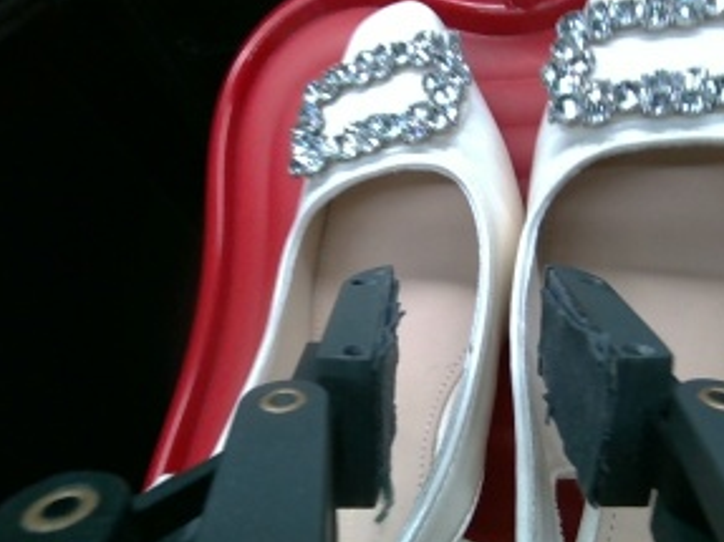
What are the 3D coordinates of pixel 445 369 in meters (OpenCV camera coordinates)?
(0.025, 0.029, 0.161)

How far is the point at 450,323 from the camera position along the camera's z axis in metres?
0.163

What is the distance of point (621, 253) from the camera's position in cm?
13.7

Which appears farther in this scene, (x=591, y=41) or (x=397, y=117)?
(x=397, y=117)

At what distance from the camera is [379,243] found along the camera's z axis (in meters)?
0.174

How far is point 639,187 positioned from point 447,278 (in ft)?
0.197

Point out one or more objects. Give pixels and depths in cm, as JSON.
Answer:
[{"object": "red tray", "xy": [230, 321], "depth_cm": 20.5}, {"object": "white shoes", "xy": [700, 271], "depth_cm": 12.8}]

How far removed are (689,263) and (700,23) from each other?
0.187 feet

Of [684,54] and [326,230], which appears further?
[326,230]

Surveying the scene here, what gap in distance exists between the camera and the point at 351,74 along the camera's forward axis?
164 mm

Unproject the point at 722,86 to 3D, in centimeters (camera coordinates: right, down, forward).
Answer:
(8.0, -4.1, 11.4)

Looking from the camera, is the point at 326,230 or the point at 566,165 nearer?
the point at 566,165

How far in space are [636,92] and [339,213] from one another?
0.093 meters

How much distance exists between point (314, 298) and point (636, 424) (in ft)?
0.397

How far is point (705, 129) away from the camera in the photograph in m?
0.116

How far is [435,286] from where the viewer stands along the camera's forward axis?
0.167m

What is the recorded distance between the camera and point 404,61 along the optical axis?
159mm

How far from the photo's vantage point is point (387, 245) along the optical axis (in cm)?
17.3
